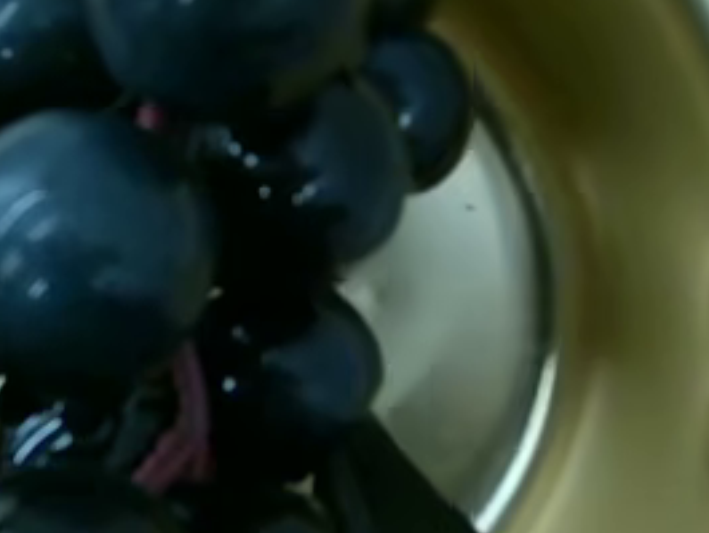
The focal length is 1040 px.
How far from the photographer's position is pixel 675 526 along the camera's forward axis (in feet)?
0.41

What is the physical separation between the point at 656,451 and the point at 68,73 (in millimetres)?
88

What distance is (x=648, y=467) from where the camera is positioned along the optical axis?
0.450 ft

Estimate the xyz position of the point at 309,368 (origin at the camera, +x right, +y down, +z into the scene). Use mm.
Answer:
(-4, 10, 101)

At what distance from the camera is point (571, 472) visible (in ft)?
0.53

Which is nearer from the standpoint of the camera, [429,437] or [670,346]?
[670,346]

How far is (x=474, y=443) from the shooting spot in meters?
0.17

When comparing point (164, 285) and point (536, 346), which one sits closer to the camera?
point (164, 285)

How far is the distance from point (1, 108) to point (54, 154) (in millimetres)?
20

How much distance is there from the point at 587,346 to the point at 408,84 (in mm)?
75

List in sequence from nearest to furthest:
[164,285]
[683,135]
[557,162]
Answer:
[164,285] < [683,135] < [557,162]

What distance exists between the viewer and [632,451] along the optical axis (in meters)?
0.14

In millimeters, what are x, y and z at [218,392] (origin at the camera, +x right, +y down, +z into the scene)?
(-13, 12, 101)

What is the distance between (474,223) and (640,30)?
0.06m

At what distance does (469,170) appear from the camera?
174mm

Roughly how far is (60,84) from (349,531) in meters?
0.04

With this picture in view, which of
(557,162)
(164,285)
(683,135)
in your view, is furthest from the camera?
(557,162)

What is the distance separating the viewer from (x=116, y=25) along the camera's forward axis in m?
0.07

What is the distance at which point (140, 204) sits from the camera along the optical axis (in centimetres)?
7.5

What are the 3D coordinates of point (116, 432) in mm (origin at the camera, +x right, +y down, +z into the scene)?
(-22, 15, 98)

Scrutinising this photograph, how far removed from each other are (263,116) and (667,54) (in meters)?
0.06

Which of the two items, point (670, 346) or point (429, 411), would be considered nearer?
point (670, 346)

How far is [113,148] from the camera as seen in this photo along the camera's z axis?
0.249 ft
